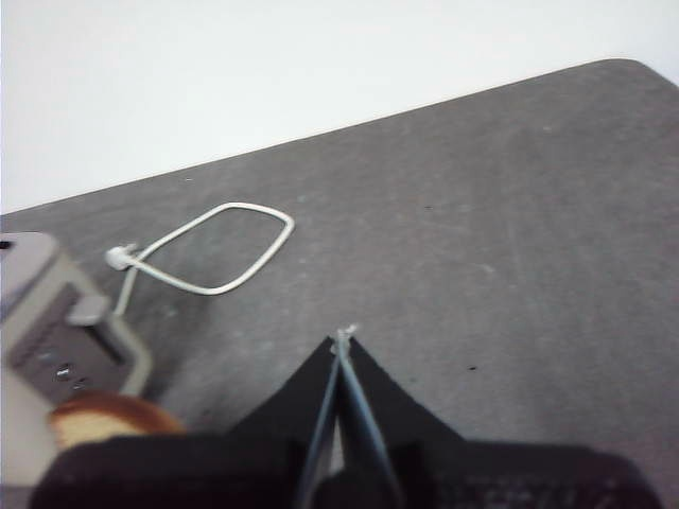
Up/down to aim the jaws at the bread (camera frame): down
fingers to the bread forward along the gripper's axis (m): 0.126
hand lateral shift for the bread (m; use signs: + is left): +0.154
